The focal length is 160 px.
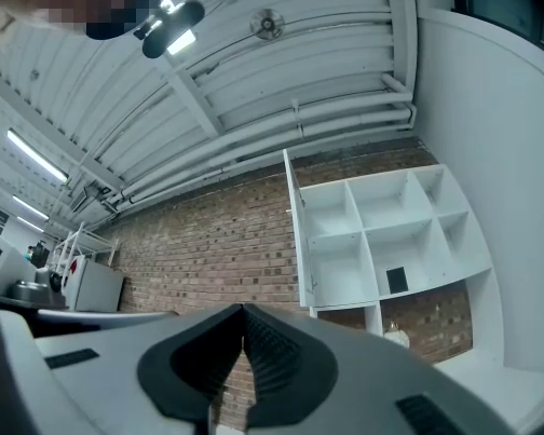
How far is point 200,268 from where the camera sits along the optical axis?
1248 mm

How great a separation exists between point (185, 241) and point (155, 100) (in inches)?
57.55

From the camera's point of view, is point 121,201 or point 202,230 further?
point 121,201

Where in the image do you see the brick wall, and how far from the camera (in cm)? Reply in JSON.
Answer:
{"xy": [217, 245], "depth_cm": 131.7}

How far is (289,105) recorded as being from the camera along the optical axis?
4.736 ft

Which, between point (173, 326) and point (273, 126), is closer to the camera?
point (173, 326)

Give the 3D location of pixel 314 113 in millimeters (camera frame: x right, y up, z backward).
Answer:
(341, 787, -1140)

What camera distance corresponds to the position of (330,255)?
0.97m

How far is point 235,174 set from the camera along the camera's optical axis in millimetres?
1714

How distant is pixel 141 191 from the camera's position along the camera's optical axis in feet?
5.77

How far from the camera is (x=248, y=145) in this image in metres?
1.38

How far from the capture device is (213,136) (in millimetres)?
1430

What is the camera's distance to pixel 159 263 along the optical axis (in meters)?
1.40

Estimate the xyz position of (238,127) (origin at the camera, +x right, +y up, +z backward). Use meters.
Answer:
(-0.340, 0.965, -1.605)

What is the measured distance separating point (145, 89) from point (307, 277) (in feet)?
6.57

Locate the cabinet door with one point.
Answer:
(293, 225)

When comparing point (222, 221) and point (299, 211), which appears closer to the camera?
point (299, 211)

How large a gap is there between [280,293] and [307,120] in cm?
136.5

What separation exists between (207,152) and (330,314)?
1.57 m
